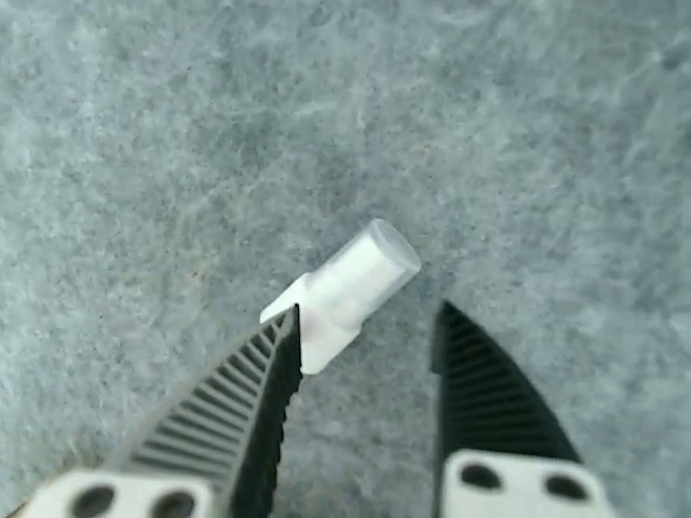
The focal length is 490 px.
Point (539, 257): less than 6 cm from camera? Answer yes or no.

No.

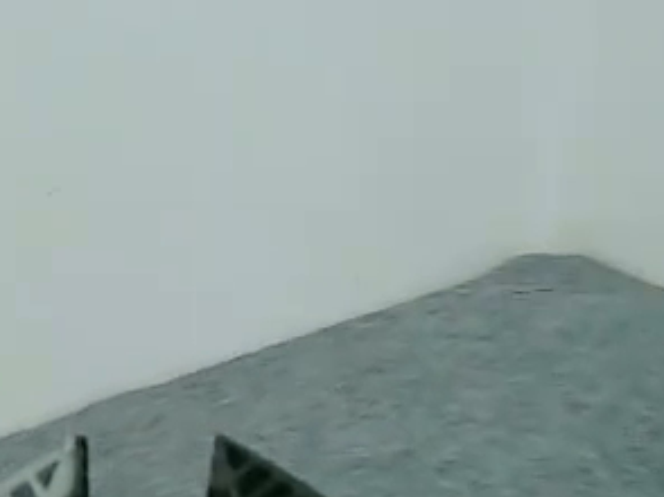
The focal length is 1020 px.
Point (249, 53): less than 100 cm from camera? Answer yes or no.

Yes.

